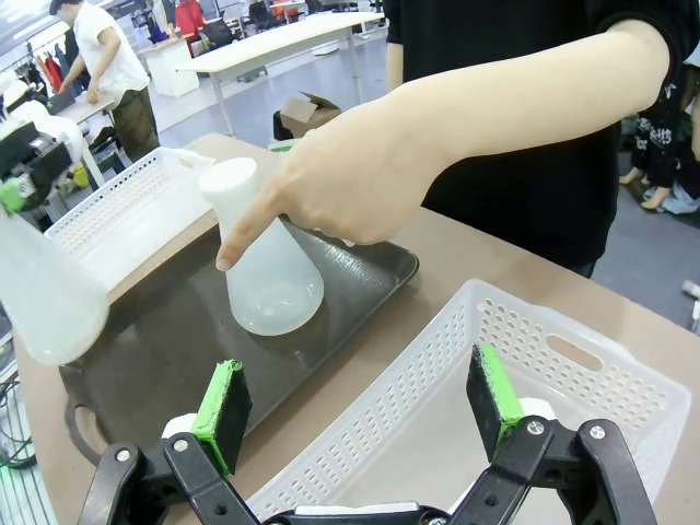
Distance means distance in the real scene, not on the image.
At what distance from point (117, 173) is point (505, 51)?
3001mm

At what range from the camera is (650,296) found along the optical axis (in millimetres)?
1339

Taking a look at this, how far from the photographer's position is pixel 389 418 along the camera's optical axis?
29.9 centimetres

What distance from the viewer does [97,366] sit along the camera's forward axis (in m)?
0.413

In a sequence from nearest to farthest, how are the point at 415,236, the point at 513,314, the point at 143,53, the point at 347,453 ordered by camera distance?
the point at 347,453, the point at 513,314, the point at 415,236, the point at 143,53

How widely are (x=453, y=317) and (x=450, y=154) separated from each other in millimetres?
143

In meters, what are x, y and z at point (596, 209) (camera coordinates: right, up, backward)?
(0.322, 0.084, -0.449)

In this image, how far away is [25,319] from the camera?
24.6cm

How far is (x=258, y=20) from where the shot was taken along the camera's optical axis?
5.121m

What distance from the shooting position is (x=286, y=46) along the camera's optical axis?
1.666 meters

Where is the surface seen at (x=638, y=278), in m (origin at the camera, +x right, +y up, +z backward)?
(1.254, -0.021, -1.419)

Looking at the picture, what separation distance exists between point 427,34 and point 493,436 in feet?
1.500

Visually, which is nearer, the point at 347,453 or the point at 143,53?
the point at 347,453

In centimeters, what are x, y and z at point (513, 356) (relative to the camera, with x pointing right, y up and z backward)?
(14.4, -7.4, -33.0)

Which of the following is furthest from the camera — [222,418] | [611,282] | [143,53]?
[143,53]

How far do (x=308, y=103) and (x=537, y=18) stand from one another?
6.744ft

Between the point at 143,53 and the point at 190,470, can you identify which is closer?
the point at 190,470

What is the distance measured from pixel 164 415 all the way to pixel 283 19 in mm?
6102

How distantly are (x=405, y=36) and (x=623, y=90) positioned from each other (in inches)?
12.28

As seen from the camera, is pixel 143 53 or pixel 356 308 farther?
pixel 143 53

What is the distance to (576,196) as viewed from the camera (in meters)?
0.437

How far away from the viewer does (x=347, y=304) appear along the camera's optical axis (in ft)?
1.388

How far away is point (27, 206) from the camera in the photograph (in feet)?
0.805
